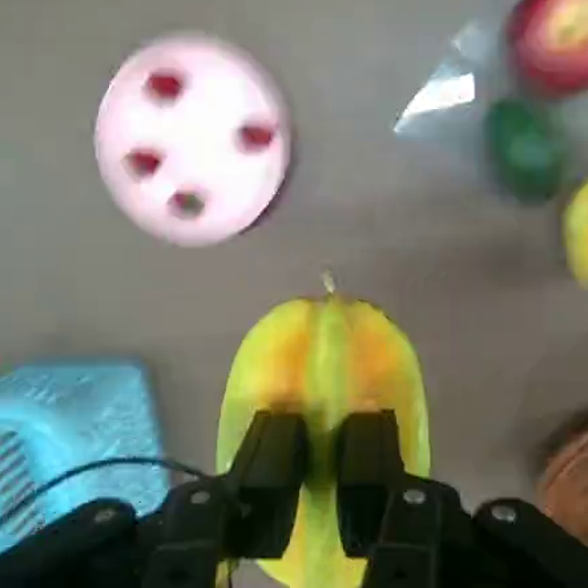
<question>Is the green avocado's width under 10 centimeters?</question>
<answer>yes</answer>
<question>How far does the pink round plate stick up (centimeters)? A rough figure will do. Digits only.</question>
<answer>2</answer>
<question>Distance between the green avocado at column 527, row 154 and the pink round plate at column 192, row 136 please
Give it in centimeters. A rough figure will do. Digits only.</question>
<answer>34</answer>
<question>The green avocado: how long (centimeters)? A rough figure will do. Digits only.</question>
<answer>9</answer>
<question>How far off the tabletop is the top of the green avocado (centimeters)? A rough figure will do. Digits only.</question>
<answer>8</answer>
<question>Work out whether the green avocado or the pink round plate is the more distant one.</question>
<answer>pink round plate</answer>
